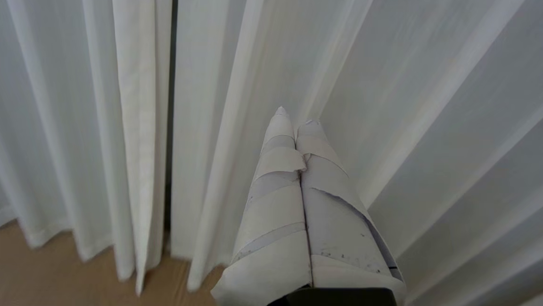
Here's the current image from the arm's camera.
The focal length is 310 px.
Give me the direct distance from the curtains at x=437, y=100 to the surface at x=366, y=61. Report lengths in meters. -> 0.161 meters.
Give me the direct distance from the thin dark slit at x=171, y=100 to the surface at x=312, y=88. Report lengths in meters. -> 0.353 meters.
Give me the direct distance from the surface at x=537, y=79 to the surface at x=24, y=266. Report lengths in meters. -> 1.523 meters.
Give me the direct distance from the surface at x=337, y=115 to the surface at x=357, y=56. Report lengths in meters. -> 0.147 meters.
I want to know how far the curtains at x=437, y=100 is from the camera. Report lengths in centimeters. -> 60.8 centimeters.
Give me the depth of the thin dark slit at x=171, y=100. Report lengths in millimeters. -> 750 millimeters.
